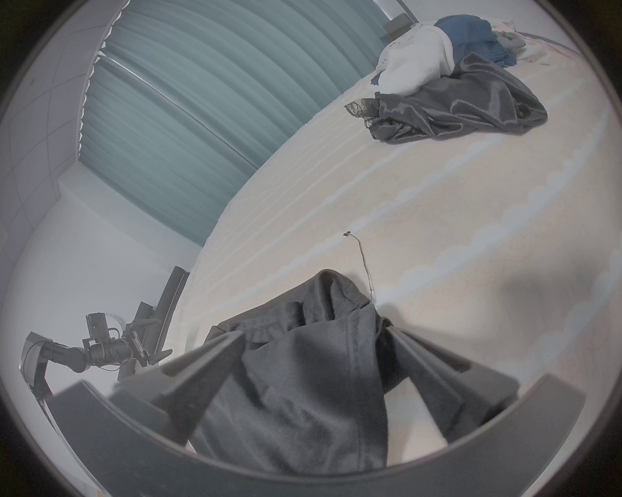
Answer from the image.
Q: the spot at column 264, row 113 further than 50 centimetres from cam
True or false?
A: True
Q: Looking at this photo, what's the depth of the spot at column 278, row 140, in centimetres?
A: I'd say 130 centimetres.
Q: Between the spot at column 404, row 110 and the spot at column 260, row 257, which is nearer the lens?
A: The spot at column 404, row 110 is nearer the lens.
